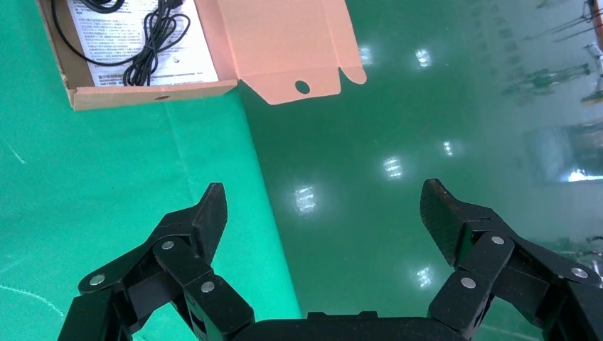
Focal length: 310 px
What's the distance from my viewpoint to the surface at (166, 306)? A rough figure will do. Somewhere near 35 cm.
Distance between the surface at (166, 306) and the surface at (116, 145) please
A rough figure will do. approx 19 cm
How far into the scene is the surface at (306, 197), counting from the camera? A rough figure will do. The camera is 49 cm from the surface at (306, 197).
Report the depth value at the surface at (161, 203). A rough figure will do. About 36 cm.
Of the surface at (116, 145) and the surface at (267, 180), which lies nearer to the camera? The surface at (116, 145), it seems.
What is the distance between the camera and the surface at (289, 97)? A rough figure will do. Depth: 49 cm.
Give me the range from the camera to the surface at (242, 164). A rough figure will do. 43 cm from the camera.
